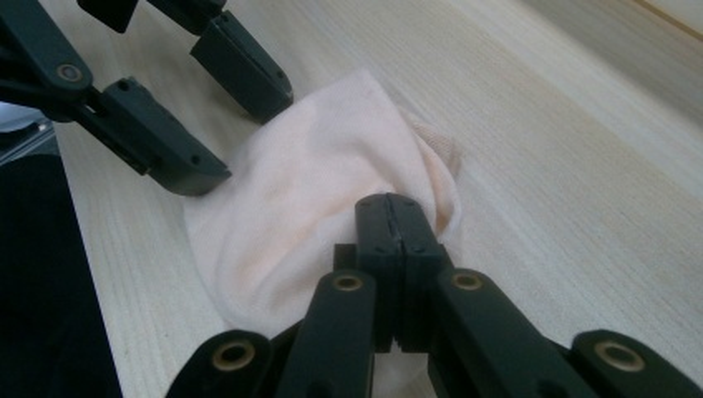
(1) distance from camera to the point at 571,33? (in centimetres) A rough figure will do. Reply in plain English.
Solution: The depth of the point at 571,33 is 14 centimeters.
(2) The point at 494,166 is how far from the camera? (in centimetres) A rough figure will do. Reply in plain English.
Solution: The distance from the camera to the point at 494,166 comes out to 13 centimeters.
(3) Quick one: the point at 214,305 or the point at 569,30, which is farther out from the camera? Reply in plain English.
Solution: Of the point at 569,30 and the point at 214,305, the more remote from the camera is the point at 569,30.
